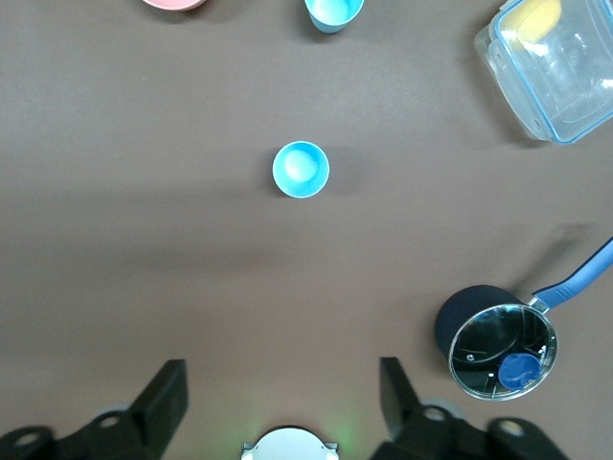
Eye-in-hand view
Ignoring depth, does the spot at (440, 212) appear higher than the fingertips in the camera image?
Yes.
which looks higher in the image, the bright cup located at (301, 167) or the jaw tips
The bright cup located at (301, 167) is higher in the image.
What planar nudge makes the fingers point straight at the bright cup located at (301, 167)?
It needs 3 mm to the right and 110 mm up.
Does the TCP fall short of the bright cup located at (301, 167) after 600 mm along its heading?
No.
